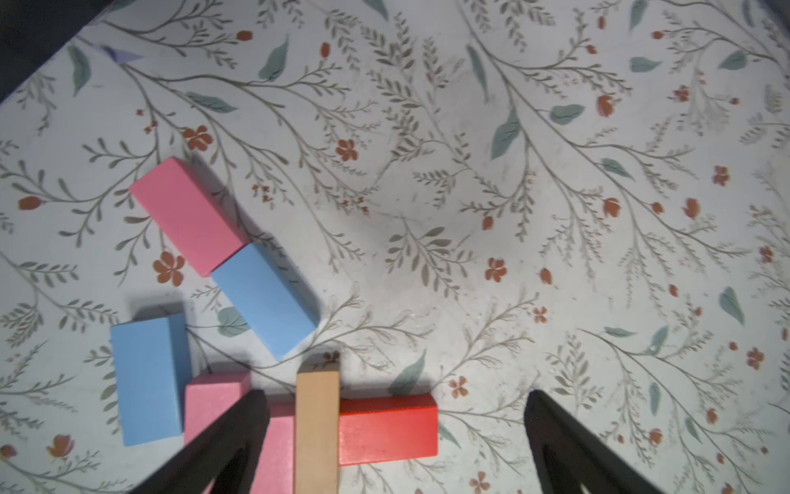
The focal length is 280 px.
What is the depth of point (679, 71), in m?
0.226
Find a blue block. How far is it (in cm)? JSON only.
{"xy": [149, 379], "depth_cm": 14.8}
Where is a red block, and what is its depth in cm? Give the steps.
Location: (389, 429)
Endpoints: (338, 433), (438, 427)
Size in pixels = √((438 − 338)² + (433 − 427)²) = 100 px
Physical size ≈ 6.0 cm
Distance from the camera = focal length × physical size / size in pixels = 280 × 6.0 / 100 = 16.8 cm
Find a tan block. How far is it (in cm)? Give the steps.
Location: (317, 427)
Endpoints: (295, 425), (339, 426)
Size in pixels = √((339 − 295)² + (426 − 425)²) = 44 px
Physical size ≈ 2.5 cm
Distance from the camera = focal length × physical size / size in pixels = 280 × 2.5 / 44 = 15.9 cm
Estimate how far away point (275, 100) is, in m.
0.178
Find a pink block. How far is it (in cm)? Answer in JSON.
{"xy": [213, 397], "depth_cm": 15.2}
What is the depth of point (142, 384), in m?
0.147
